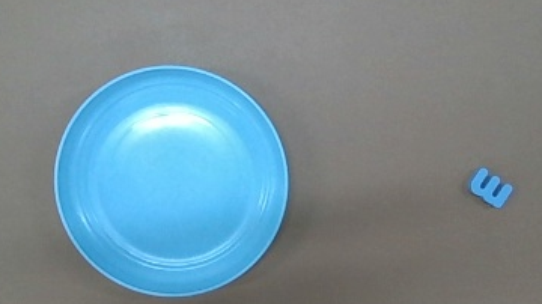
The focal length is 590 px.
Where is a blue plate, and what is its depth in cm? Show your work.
Location: (173, 175)
Edges: (54, 181), (286, 181)
Span in the image = 286 - 54 = 232 px
Physical span: about 19.5 cm
Distance from the camera = focal length * physical span / span in the image = 590 * 19.5 / 232 = 49.6 cm
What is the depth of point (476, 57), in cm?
51.3
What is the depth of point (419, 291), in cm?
53.8
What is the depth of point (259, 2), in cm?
50.1
